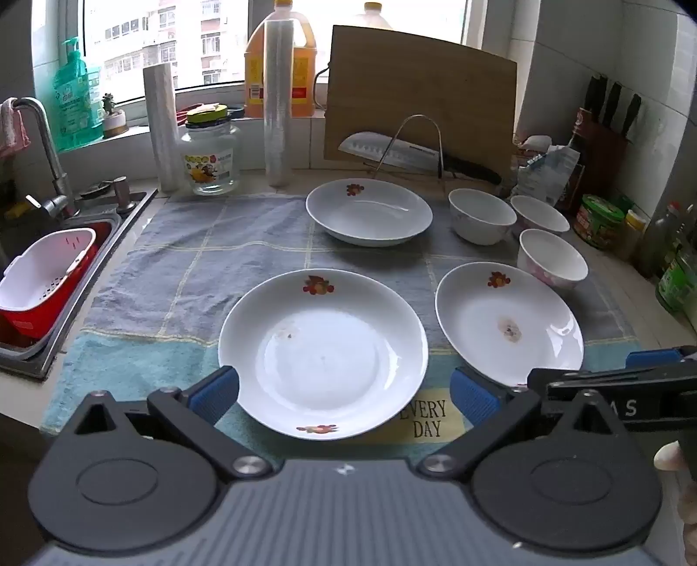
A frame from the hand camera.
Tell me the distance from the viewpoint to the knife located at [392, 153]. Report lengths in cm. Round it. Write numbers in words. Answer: fifty-one centimetres
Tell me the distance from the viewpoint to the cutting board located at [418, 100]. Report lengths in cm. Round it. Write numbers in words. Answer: forty-eight centimetres
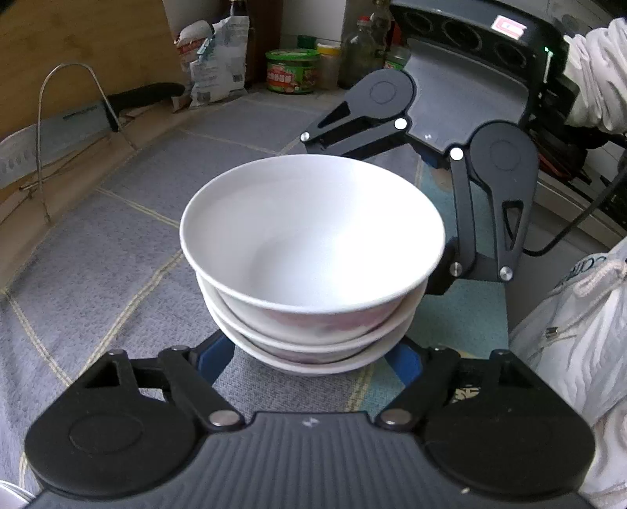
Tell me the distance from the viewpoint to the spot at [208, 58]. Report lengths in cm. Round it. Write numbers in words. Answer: thirty-seven centimetres
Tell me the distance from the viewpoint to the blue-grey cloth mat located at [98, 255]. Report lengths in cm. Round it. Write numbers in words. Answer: twenty centimetres
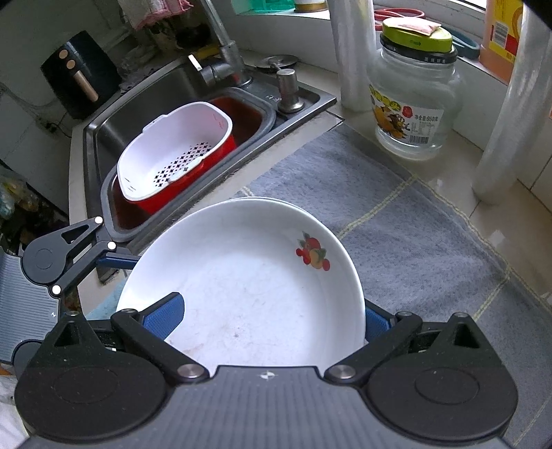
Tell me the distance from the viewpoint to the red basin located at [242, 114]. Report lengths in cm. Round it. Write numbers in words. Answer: forty centimetres
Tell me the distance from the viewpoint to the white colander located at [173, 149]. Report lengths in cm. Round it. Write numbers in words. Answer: forty-seven centimetres
